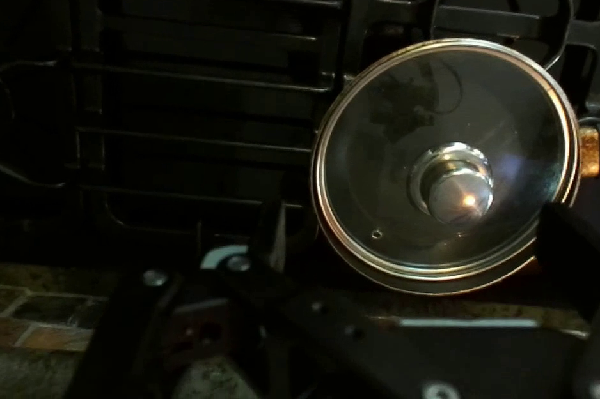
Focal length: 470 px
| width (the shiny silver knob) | 0.06 m. |
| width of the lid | 0.19 m. |
